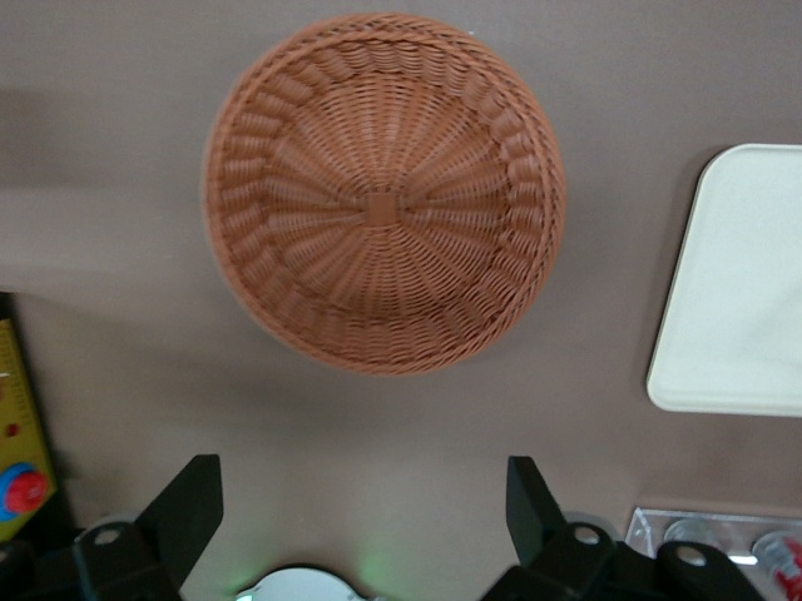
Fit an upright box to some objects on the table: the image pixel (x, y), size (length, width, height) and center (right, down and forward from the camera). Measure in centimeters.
- brown wicker basket: [386, 195], [28.3, 28.0, 6.0], [-1.5, -7.6, 41.9] cm

